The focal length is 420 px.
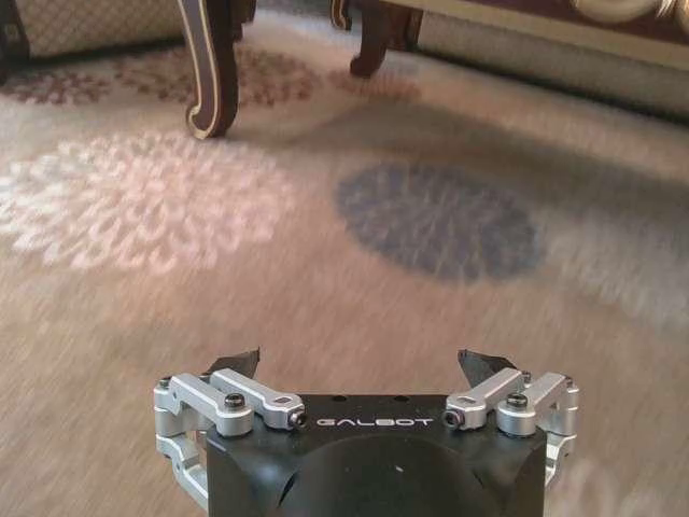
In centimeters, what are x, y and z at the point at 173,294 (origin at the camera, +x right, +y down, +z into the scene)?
(-20.1, 4.0, 50.9)

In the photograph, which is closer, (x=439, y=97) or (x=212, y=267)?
(x=212, y=267)

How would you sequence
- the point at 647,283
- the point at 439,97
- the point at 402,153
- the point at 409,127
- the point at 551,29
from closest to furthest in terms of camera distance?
the point at 551,29
the point at 647,283
the point at 402,153
the point at 409,127
the point at 439,97

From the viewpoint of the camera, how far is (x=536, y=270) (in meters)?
0.646

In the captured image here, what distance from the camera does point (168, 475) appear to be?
0.350 meters

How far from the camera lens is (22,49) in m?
0.916

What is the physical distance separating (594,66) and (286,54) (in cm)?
104.5

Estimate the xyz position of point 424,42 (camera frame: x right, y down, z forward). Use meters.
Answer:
(0.331, -0.850, 1.623)

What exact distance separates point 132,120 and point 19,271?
19.05 inches

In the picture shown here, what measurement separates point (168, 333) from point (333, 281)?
8.42 inches

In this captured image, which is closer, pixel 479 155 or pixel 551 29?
pixel 551 29

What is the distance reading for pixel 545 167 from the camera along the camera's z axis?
97.0cm

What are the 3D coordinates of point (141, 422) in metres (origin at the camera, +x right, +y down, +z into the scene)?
(-0.181, 0.147, 0.381)

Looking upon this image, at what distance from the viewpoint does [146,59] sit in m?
1.174

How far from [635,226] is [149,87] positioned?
1.121 m

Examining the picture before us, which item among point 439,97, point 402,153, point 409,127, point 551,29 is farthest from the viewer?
point 439,97

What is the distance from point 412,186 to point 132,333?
1.815 ft

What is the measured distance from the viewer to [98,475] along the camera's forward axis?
0.341 m

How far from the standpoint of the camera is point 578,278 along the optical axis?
64.5 cm

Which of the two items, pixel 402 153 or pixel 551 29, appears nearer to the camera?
pixel 551 29

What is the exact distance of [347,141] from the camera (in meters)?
0.932

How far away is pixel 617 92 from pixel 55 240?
1667 millimetres

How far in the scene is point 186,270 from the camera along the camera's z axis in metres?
0.544
